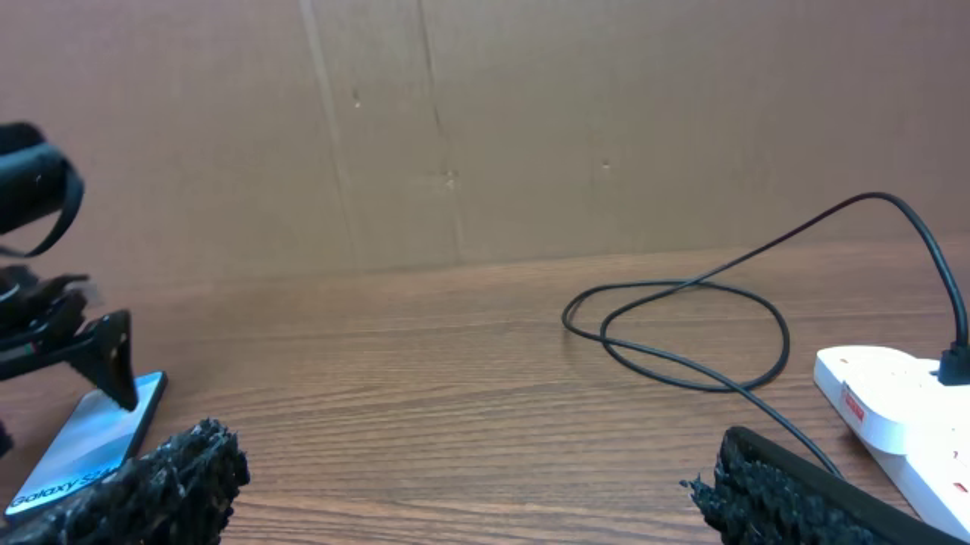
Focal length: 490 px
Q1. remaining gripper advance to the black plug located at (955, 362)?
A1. roughly 15.3 cm

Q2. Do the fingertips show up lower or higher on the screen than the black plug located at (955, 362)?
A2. lower

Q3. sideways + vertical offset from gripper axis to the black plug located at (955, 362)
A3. right: 26.0 cm / down: 8.6 cm

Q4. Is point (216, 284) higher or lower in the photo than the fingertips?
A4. higher

